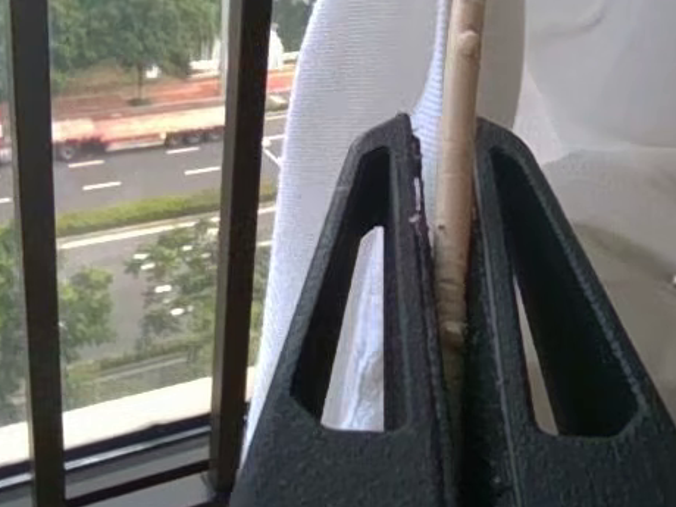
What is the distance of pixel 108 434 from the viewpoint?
2.410ft

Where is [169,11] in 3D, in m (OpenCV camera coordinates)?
(-0.104, -0.150, 0.579)

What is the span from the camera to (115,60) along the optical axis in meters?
0.577

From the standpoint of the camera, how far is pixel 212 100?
24.49 inches

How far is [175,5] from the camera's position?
1.902 ft

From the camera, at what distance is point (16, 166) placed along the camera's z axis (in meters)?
0.551

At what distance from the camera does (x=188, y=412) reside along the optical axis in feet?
2.492

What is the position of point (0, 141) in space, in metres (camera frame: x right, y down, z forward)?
(-0.197, -0.066, 0.556)

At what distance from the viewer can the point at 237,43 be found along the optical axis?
584 millimetres

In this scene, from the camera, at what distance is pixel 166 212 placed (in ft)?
2.127

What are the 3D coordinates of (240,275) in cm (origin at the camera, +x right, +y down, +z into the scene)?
(-6.5, 1.4, 63.9)

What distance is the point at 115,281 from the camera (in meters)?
0.656
